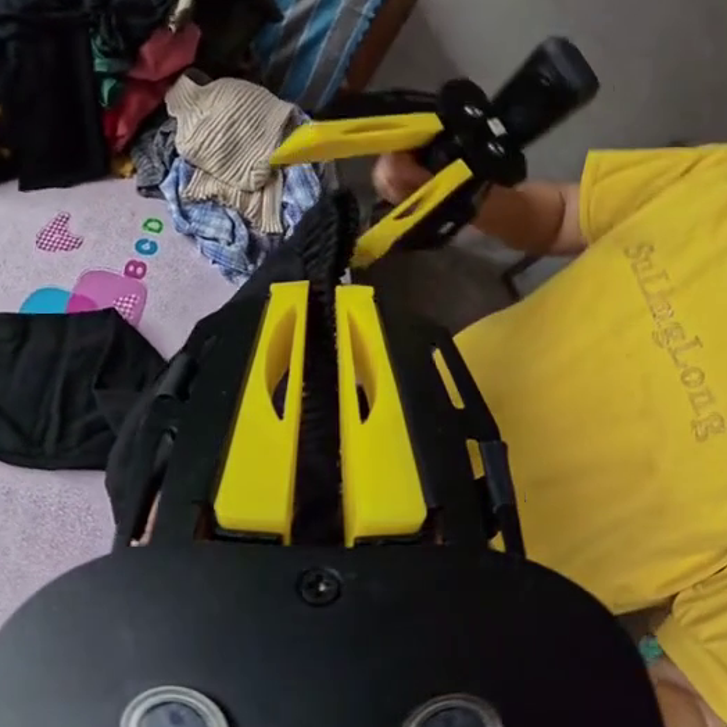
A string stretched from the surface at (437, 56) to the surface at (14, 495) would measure 204.4 cm.
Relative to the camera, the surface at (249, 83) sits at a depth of 71.7 cm.
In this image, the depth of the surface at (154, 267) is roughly 64.6 cm.
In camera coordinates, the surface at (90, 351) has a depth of 51.5 cm.
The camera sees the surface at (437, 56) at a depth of 139.6 cm.
